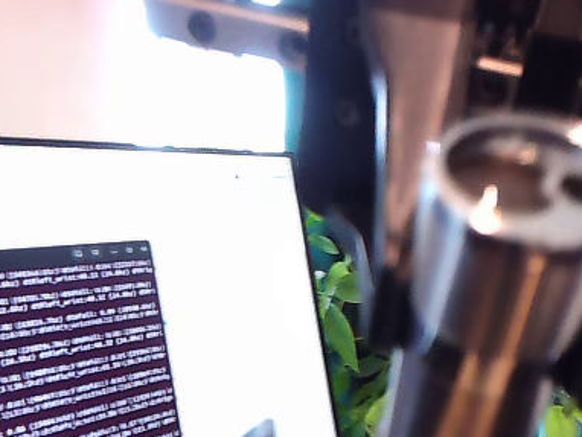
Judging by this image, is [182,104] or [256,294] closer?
[256,294]

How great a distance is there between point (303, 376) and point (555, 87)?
0.474 meters

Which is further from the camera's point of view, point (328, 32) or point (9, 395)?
point (9, 395)

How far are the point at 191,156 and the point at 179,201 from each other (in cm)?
3.8

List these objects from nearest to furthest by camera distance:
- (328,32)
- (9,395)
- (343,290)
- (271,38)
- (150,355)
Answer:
(328,32), (271,38), (9,395), (150,355), (343,290)

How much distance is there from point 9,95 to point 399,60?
1.103 meters

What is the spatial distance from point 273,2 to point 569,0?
6.8cm

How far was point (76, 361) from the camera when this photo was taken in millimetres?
440

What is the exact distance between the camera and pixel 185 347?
0.495 metres

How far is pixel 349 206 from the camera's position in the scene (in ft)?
0.460

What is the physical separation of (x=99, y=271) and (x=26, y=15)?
2.690 feet

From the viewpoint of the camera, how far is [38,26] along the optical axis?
1.160m

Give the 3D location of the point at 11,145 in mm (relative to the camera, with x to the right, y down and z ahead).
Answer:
(-167, -43, 439)

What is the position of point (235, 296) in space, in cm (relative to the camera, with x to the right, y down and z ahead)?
(-4.3, 6.0, 53.3)

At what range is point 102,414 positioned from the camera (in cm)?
44.5

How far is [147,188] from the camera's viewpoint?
19.56 inches

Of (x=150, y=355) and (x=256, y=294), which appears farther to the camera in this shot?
(x=256, y=294)

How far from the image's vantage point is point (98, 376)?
1.468 feet

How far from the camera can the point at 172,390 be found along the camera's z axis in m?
0.482

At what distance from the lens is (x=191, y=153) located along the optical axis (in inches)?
20.84

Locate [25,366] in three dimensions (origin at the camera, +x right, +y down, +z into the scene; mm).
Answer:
(-157, 89, 419)

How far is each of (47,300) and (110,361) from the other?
2.22 inches

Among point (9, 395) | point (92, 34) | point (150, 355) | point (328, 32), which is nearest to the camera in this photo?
point (328, 32)
